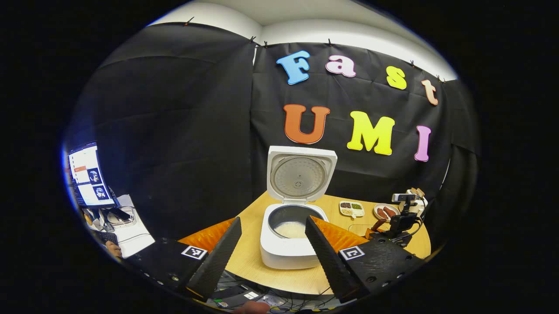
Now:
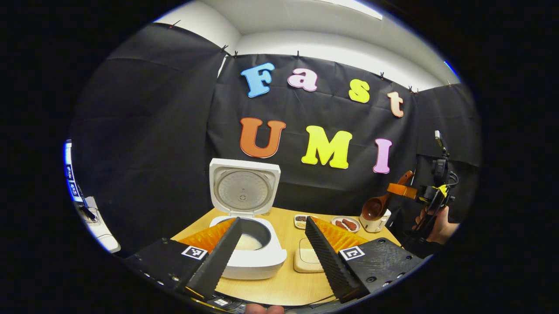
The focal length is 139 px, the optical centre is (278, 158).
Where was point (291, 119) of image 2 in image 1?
[334, 104]
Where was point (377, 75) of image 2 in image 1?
[408, 63]
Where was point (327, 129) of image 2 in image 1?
[370, 115]
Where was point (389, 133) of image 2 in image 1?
[428, 120]
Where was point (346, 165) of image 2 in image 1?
[389, 152]
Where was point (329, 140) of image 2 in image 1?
[373, 126]
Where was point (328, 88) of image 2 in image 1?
[366, 74]
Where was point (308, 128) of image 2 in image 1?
[352, 113]
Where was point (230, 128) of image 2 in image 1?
[273, 116]
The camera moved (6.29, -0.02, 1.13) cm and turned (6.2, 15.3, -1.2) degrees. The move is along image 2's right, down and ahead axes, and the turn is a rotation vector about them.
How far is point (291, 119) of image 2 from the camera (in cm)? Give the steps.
In image 1: (334, 104)
Lens distortion: too large to triangulate
Estimated depth ≈ 88.9 cm
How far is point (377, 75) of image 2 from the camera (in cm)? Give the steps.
In image 1: (408, 63)
Lens distortion: too large to triangulate
Estimated depth ≈ 74.5 cm
